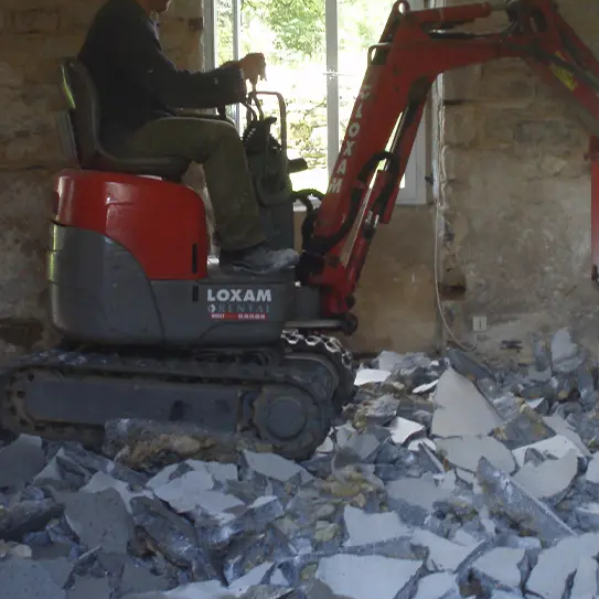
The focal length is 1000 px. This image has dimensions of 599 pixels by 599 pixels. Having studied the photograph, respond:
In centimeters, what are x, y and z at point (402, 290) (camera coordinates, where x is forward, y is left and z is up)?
(540, -55, 5)

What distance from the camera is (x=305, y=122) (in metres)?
5.52

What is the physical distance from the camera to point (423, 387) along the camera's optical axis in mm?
4653

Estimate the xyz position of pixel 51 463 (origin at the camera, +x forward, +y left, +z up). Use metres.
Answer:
(3.56, 0.89, -0.59)

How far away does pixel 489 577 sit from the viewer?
284cm

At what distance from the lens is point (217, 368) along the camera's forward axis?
3.88 metres

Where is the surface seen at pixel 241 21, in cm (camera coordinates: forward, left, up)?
(548, 32, 154)

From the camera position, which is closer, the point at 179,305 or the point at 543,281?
the point at 179,305

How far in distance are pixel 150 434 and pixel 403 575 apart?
1.25 m

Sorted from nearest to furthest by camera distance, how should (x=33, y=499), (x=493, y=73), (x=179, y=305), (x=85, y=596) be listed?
(x=85, y=596) < (x=33, y=499) < (x=179, y=305) < (x=493, y=73)

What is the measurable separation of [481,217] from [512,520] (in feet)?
7.45

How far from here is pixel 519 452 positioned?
3768 mm

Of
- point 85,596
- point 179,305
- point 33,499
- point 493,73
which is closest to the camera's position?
point 85,596

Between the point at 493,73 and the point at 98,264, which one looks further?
the point at 493,73

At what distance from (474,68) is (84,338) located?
2457 mm

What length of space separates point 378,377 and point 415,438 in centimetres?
92

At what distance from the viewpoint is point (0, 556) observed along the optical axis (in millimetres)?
2909

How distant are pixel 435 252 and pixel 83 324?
2180mm

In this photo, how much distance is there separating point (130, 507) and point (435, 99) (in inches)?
120

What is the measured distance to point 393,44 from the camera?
167 inches

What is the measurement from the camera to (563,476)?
3.49m

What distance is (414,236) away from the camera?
5.38 m
